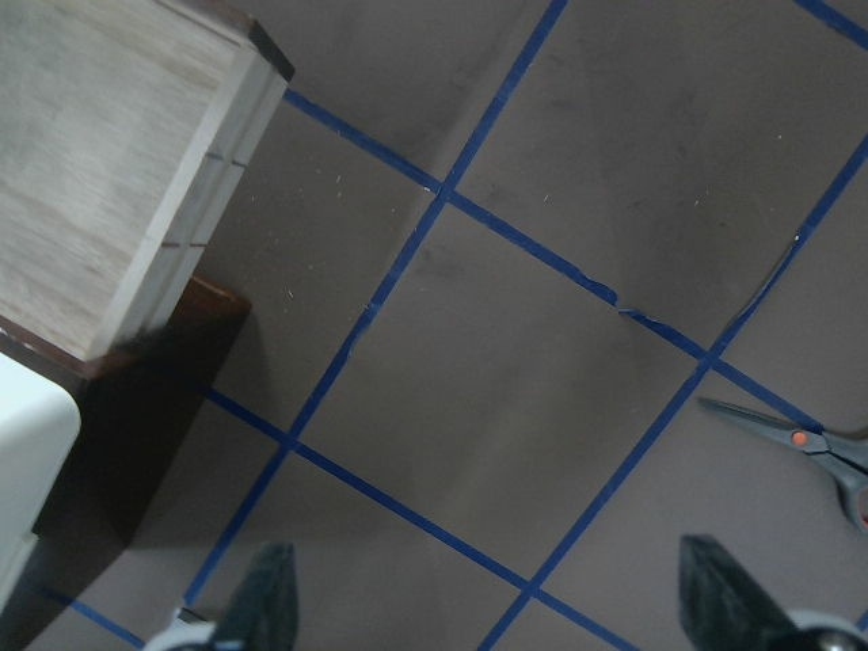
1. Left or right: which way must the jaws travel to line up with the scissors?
Right.
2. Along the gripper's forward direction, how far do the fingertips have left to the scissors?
31.3 cm.
